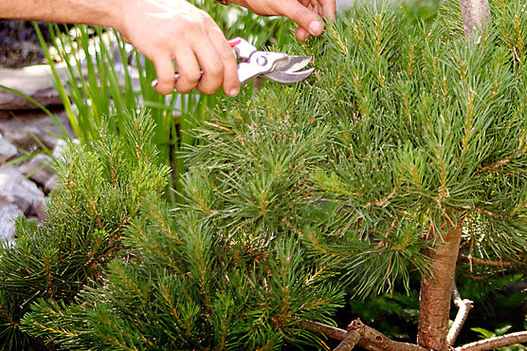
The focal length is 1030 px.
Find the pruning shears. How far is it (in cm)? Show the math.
Location: (266, 64)
Edge pixels: (154, 80), (312, 66)
Size in pixels = √((312 − 154)² + (80 − 66)²) = 159 px
Physical size ≈ 17.0 cm
Depth = focal length × physical size / size in pixels = 1030 × 17.0 / 159 = 110.1 cm
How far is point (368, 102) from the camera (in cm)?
99.5
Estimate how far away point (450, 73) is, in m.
0.981
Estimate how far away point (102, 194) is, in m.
1.126
